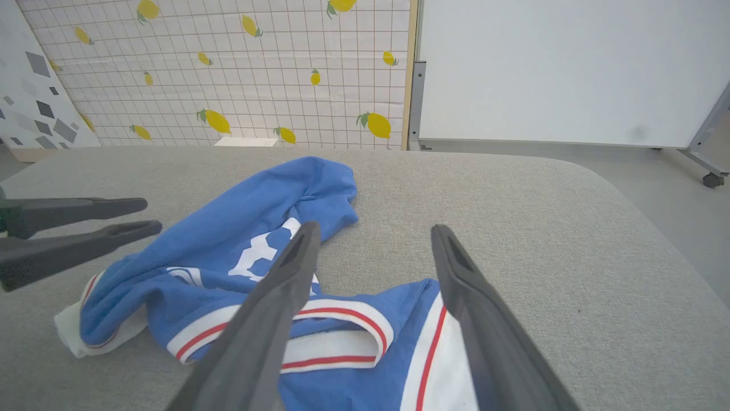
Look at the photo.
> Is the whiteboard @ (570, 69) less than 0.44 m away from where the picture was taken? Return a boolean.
False
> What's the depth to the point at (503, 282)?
~0.262 m
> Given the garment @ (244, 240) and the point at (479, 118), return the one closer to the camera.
The garment @ (244, 240)
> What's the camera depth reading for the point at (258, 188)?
~0.275 m
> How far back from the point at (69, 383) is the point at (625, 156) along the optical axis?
~0.881 m
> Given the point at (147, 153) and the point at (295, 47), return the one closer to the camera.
The point at (147, 153)
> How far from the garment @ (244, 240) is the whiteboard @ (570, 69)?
~1.004 m
